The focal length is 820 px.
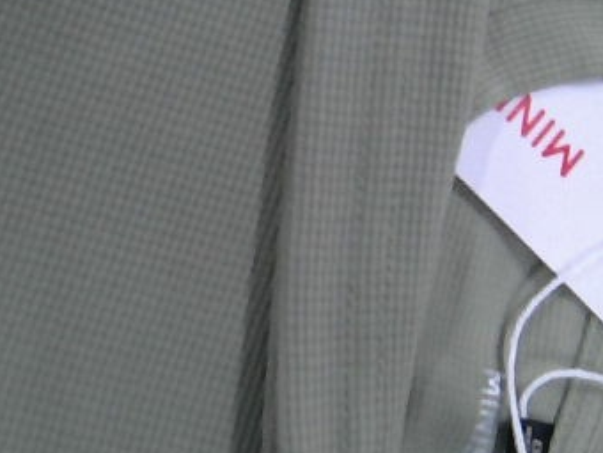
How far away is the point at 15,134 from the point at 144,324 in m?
0.044

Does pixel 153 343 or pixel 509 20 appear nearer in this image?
pixel 153 343

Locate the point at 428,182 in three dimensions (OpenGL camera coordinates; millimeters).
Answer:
(26, 9, -174)

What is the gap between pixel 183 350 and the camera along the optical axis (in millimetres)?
159

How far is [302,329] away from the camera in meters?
0.164

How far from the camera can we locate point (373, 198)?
0.561ft

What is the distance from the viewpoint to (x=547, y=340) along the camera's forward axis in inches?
7.31

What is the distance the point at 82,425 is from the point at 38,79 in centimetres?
6.7

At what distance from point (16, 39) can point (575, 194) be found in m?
0.122

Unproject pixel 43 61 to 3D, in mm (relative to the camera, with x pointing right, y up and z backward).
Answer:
(-49, 32, -154)

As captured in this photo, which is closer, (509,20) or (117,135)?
(117,135)

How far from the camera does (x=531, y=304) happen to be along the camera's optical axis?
18.3 centimetres

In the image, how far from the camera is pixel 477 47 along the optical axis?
0.177 m

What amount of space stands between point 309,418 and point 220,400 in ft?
0.059

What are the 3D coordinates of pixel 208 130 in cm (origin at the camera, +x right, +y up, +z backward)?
(-1.9, 1.9, -16.3)

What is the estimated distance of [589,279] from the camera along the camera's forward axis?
187 mm

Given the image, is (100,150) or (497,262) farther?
(497,262)

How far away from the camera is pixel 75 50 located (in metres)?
0.156

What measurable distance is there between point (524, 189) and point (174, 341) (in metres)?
0.083

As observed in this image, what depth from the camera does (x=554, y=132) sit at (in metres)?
0.187
